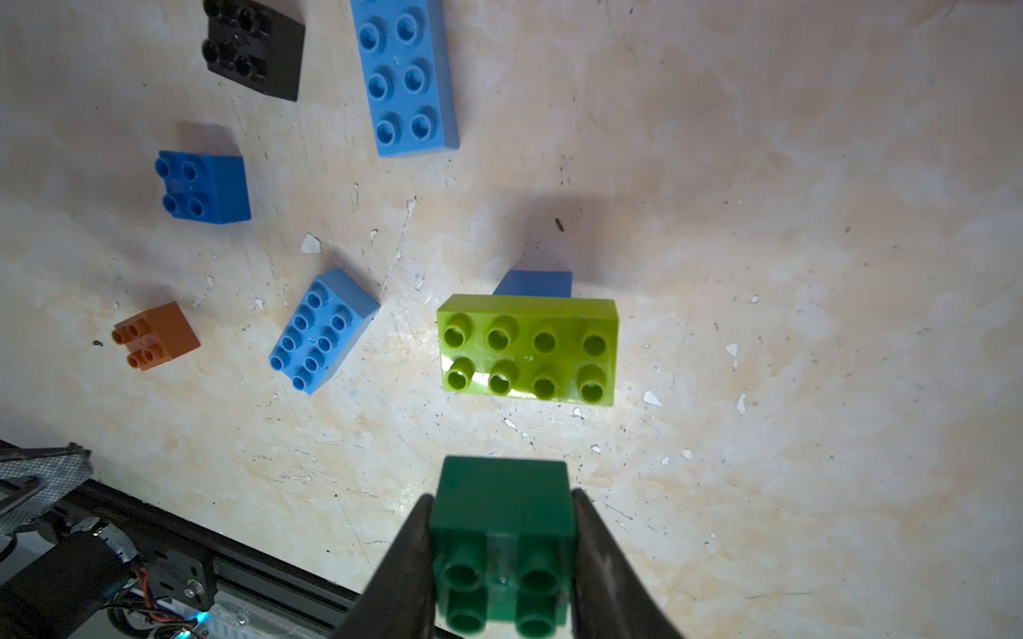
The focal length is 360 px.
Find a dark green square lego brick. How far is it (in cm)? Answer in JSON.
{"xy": [501, 514], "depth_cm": 7.8}
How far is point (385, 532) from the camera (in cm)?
26.0
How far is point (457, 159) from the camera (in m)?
0.170
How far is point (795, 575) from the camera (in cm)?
19.9
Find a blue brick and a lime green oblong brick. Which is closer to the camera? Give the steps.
Blue brick: at (534, 283), depth ≈ 16.3 cm
Lime green oblong brick: at (529, 352), depth ≈ 12.7 cm
Compare the depths: 12.7 < 16.3
Closer: lime green oblong brick
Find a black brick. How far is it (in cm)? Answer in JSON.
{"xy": [254, 48], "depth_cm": 15.6}
